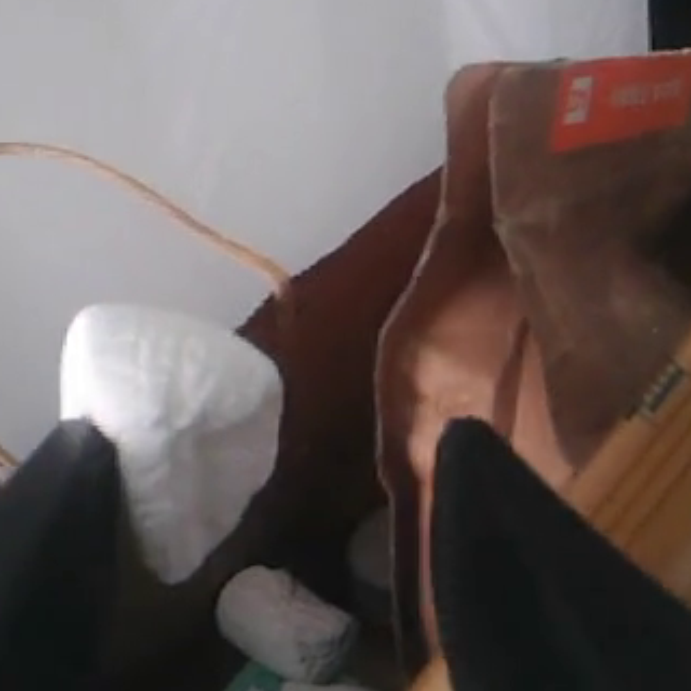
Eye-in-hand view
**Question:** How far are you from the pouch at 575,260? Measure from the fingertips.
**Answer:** 9.0 centimeters away.

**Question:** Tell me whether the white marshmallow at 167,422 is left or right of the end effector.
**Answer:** The answer is left.

